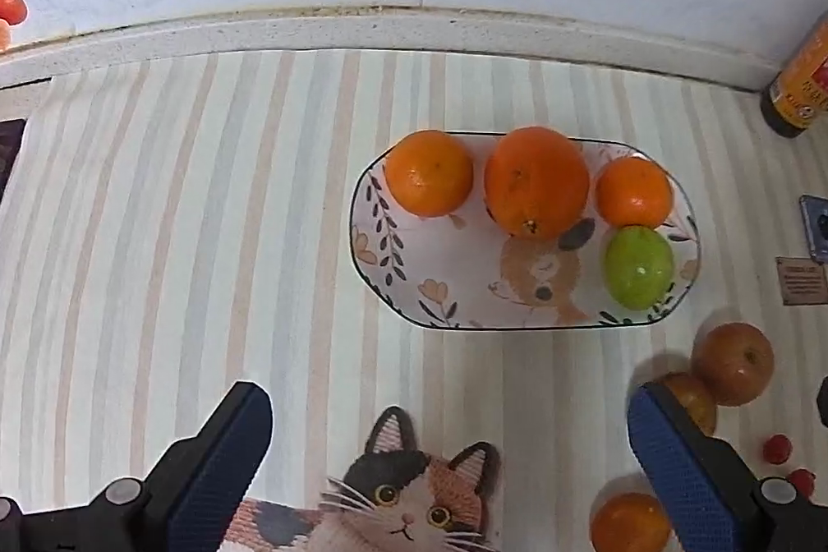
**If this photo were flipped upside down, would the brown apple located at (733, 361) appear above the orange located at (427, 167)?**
Yes.

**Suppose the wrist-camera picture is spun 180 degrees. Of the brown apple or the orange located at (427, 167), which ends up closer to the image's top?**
The brown apple.

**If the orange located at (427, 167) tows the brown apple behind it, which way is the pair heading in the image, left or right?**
Left.

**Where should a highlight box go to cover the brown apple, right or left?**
Right.

